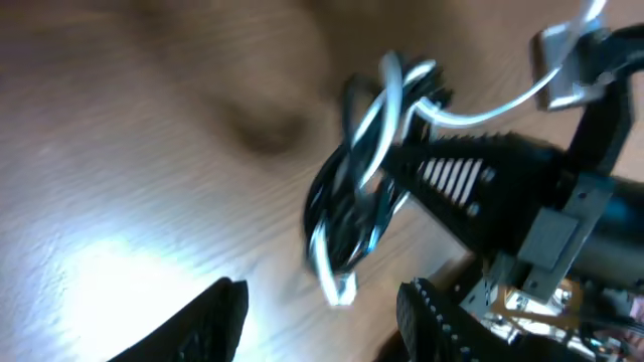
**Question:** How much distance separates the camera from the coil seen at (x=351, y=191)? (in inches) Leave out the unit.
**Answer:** 6.9

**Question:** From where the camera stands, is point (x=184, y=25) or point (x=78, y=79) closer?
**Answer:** point (x=78, y=79)

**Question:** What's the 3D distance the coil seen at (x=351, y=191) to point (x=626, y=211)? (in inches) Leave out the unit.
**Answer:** 5.0

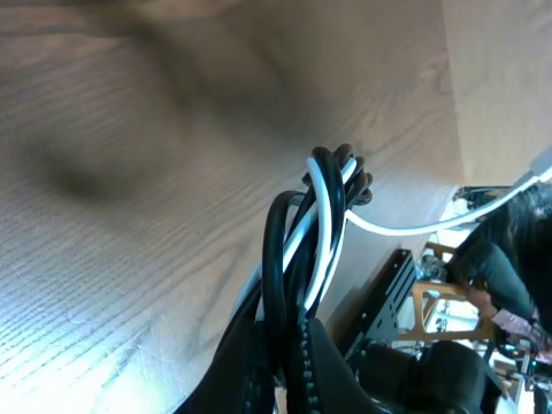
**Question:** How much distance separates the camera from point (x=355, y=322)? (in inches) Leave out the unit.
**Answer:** 19.4

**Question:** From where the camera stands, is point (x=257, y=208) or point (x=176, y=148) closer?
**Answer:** point (x=176, y=148)

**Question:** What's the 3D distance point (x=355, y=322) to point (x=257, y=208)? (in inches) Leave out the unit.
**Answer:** 9.5

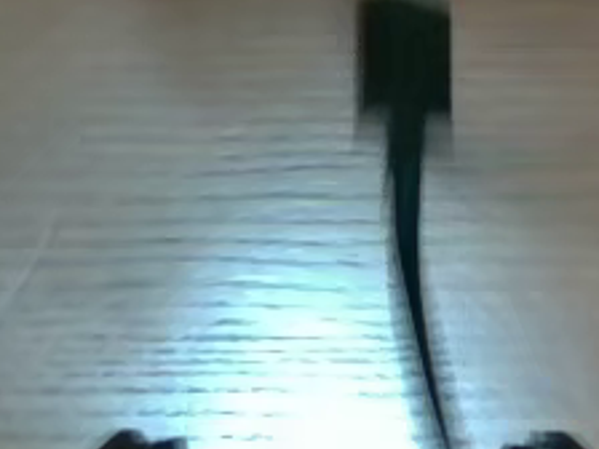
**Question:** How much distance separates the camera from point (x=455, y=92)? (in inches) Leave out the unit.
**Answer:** 6.6

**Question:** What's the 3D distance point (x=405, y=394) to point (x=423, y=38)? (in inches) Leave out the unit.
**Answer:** 3.0

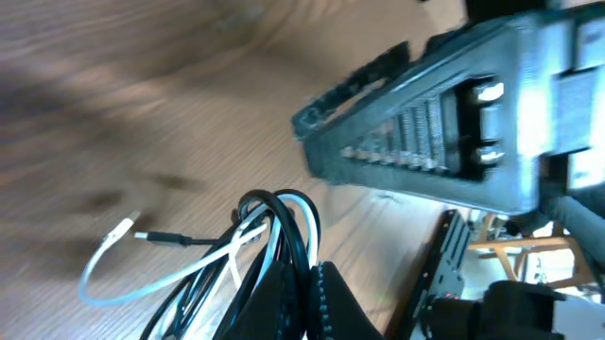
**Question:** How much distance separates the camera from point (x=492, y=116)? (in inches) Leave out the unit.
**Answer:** 4.0

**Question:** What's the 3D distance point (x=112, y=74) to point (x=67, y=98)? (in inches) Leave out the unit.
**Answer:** 1.6

